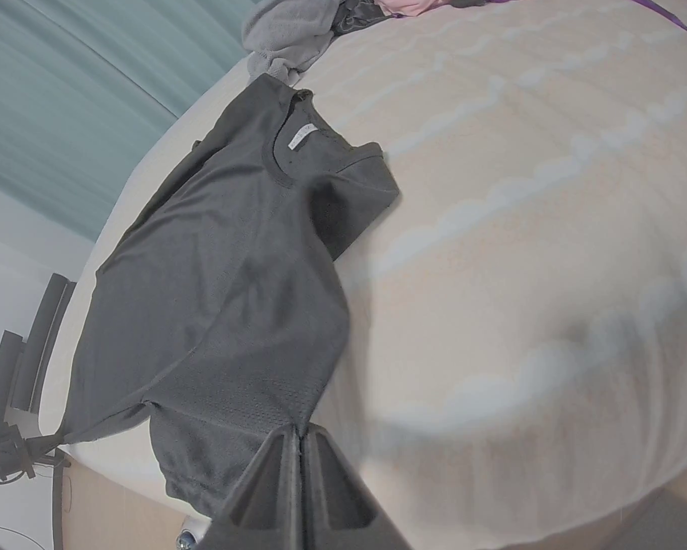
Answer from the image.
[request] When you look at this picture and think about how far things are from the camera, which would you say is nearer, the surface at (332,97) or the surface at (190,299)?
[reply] Of the surface at (332,97) and the surface at (190,299), the one in front from the camera's view is the surface at (190,299).
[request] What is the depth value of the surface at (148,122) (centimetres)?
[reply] The surface at (148,122) appears at a camera distance of 120.7 cm.
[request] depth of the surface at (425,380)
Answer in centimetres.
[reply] The distance between the camera and the surface at (425,380) comes out to 9.7 cm.
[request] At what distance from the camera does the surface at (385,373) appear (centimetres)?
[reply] The surface at (385,373) appears at a camera distance of 10.6 cm.
